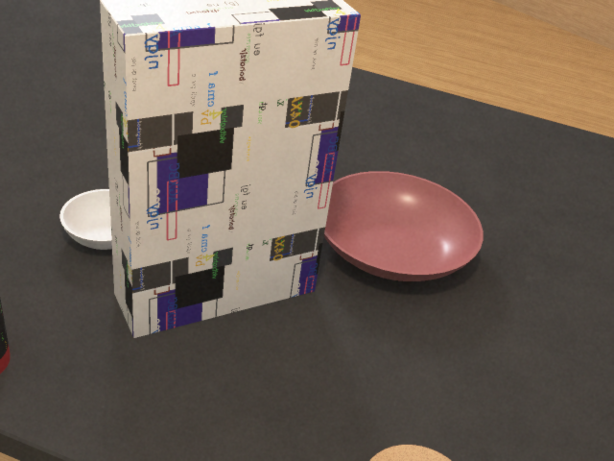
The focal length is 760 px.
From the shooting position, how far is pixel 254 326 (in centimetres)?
69.6

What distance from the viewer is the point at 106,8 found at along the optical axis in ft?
1.722

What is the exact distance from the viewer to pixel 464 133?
1.027m

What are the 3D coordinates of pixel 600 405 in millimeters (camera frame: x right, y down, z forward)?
(257, 153, 669)

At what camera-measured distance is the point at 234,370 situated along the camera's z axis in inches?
25.66

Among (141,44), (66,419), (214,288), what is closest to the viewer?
(141,44)

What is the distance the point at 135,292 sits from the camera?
2.081 feet

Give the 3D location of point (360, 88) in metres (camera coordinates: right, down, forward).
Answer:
(0.076, -0.203, 1.093)

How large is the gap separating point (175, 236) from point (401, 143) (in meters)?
0.449

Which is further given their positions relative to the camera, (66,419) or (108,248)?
(108,248)

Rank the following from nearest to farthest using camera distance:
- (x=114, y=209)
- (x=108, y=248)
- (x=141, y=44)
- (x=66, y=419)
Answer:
1. (x=141, y=44)
2. (x=66, y=419)
3. (x=114, y=209)
4. (x=108, y=248)

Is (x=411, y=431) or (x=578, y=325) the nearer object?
(x=411, y=431)

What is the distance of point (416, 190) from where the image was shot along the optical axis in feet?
2.798

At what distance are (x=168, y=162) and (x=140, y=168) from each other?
2.1 cm

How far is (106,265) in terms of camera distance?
0.736m

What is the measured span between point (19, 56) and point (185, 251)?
572mm

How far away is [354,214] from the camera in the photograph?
834 millimetres

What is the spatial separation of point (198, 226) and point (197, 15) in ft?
0.564

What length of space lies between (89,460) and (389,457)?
8.97 inches

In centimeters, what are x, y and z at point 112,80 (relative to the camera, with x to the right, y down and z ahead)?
(-14.0, -10.8, 54.8)

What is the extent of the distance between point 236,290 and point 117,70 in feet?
0.785

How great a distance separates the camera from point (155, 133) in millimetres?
550
